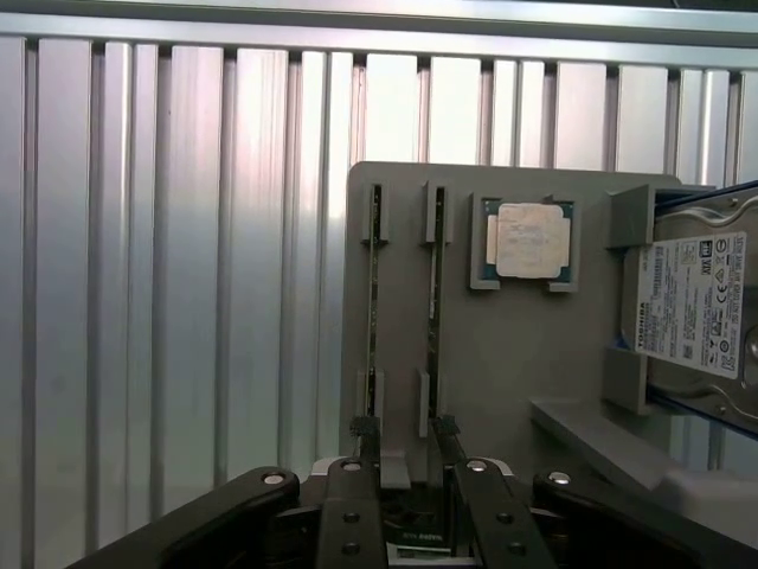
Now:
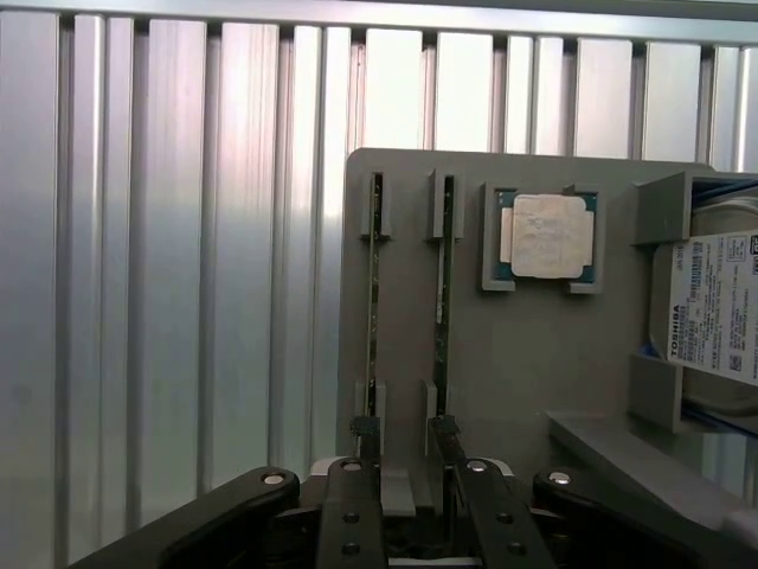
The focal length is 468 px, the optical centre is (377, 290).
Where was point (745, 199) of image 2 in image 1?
[698, 209]
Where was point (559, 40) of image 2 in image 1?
[540, 64]
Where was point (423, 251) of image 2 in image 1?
[418, 253]
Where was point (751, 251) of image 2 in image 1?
[700, 255]
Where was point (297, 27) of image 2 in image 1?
[305, 52]
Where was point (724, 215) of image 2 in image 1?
[680, 222]
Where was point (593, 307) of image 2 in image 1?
[570, 304]
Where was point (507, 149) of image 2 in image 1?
[494, 160]
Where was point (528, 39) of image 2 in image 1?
[513, 63]
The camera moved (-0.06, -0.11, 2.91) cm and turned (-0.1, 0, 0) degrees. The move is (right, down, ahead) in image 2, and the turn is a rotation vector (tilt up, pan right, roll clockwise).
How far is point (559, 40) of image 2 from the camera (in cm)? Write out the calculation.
In image 1: (540, 64)
Lens distortion: small
Corrected for the turn = (540, 64) rotated by (0.1, 0, 0) degrees = (540, 63)
Parallax in y = 63 - 40 = 23 px
Pixels from centre = 63 - 290 = -227 px
Depth = (focal length * move down - pixels from centre * move ahead) / parallax = (468 * (-0.11) - (-227) * 2.91) / 23 = (-51.48 - (-660.57)) / 23 = 609.09 / 23 = 26.5 cm
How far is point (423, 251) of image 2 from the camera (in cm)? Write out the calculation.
In image 1: (418, 253)
Lens distortion: small
Corrected for the turn = (418, 253) rotated by (0.1, 0, 0) degrees = (418, 252)
Parallax in x = 418 - 423 = -5 px, too small to triangulate
Depth by eye ≈ 25.3 cm
